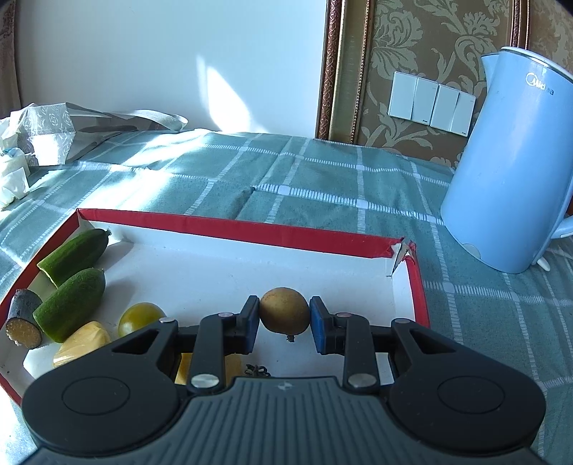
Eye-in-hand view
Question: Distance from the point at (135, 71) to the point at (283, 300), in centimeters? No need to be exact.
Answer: 75

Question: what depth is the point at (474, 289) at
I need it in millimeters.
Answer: 207

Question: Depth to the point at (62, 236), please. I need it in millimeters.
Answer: 199

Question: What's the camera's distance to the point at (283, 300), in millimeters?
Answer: 132

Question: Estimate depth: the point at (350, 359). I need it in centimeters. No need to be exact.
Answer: 7

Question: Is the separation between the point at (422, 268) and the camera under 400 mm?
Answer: Yes.

